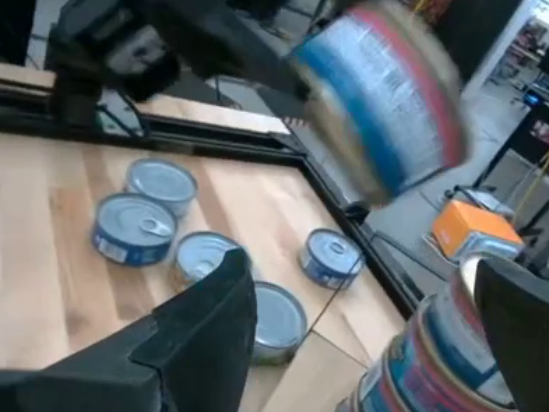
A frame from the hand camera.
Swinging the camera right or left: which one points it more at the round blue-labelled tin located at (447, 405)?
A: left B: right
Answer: B
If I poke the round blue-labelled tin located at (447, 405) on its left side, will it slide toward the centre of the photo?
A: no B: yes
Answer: A
